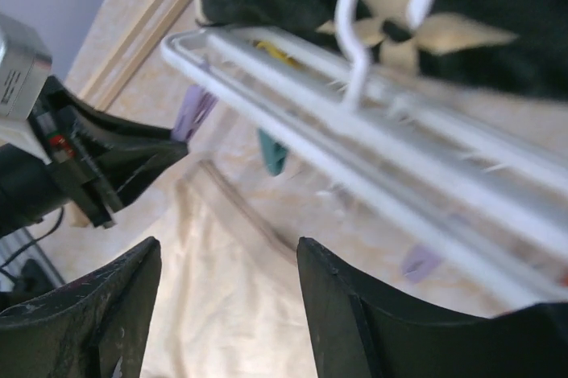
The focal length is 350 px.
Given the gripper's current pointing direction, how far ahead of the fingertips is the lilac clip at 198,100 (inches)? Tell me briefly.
6.8 in in the pointing direction.
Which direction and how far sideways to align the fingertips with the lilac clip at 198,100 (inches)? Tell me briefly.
Something like 1.2 in to the left.
